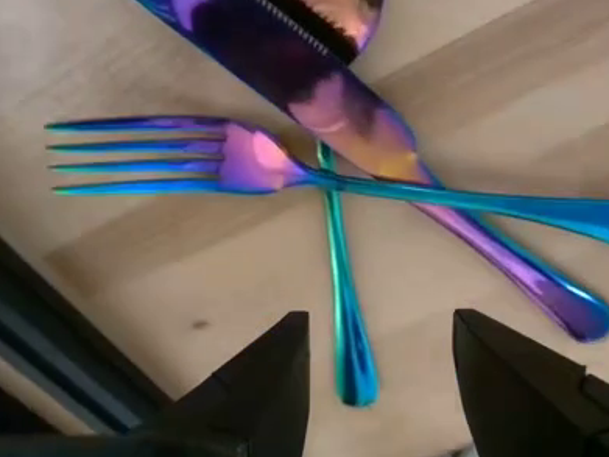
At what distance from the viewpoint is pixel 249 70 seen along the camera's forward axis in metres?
0.149

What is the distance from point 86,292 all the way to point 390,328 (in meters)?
0.124

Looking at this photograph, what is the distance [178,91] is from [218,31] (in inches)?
1.01

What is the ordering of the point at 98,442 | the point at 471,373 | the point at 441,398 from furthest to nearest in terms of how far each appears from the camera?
the point at 441,398
the point at 471,373
the point at 98,442

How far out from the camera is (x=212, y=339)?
0.711ft

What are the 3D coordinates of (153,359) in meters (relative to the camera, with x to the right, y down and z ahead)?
(-0.066, 0.057, 0.222)

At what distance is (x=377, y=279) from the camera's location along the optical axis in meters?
0.201

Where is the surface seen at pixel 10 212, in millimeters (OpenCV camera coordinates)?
(-103, -5, 182)

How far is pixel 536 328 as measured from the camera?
21.7 cm

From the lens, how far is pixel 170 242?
0.190 m

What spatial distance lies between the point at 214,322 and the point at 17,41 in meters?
0.119

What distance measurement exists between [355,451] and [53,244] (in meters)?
0.179

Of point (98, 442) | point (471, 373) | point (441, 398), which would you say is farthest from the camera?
point (441, 398)

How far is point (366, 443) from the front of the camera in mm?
258

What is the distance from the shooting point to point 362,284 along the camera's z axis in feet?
0.661

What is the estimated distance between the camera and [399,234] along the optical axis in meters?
0.189

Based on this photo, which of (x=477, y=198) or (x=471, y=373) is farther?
(x=477, y=198)

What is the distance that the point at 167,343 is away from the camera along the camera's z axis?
21.7cm

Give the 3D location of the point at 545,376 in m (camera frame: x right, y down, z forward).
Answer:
(0.035, 0.022, 0.070)

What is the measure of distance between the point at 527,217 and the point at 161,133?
12.9 cm

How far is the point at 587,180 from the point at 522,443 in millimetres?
136

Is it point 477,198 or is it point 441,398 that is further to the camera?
point 441,398

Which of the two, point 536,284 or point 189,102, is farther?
point 536,284
